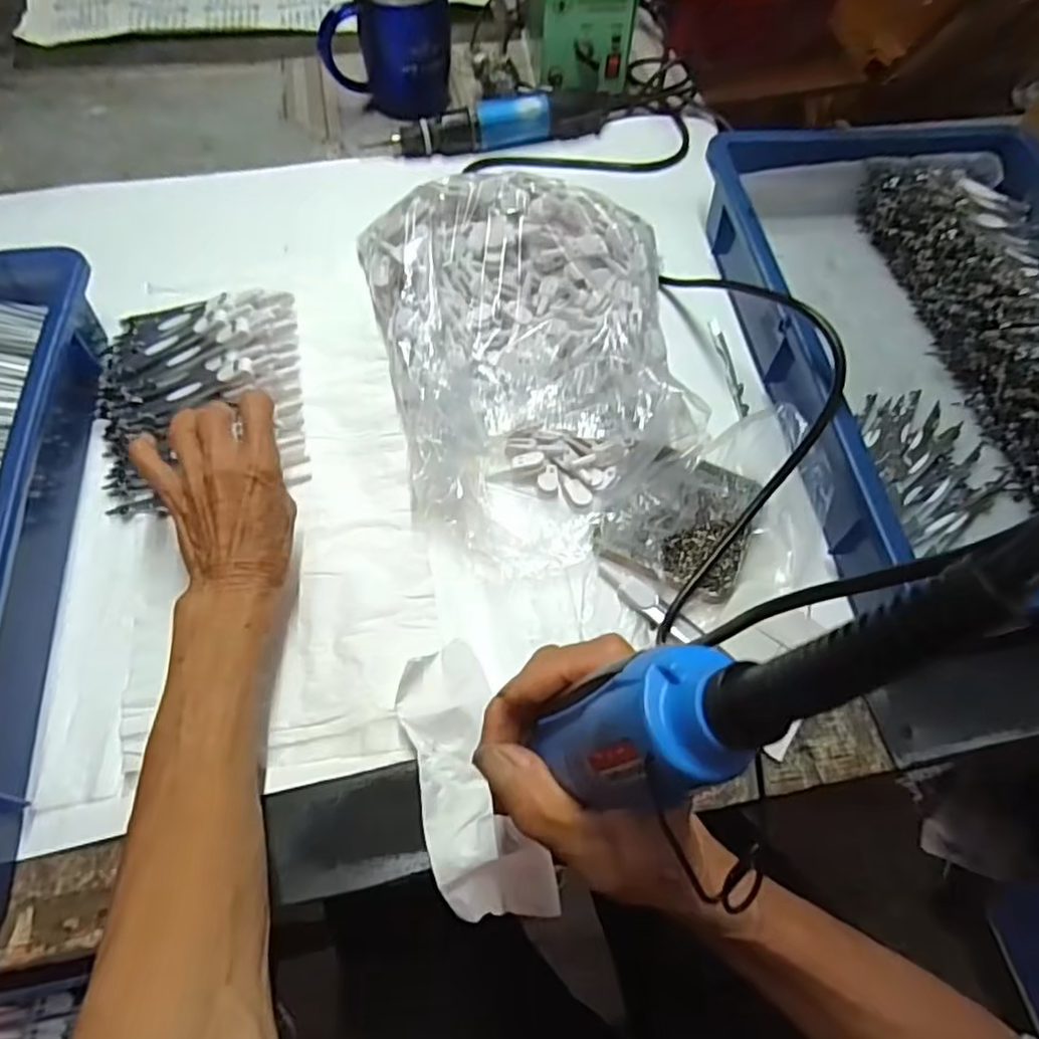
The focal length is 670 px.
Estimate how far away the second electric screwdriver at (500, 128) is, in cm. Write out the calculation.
Opposite edges: (387, 141), (611, 106)
Real size across the view ≈ 21.8 cm
Apparent size = √((611 − 387)² + (141 − 106)²) = 227 px
Distance from the camera = focal length × real size ÷ apparent size = 670 × 21.8 ÷ 227 = 64.3 cm
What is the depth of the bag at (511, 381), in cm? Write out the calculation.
Opposite edges: (516, 172), (516, 535)
Real size across the view ≈ 25.9 cm
Apparent size = 535 − 172 = 363 px
Distance from the camera = focal length × real size ÷ apparent size = 670 × 25.9 ÷ 363 = 47.8 cm
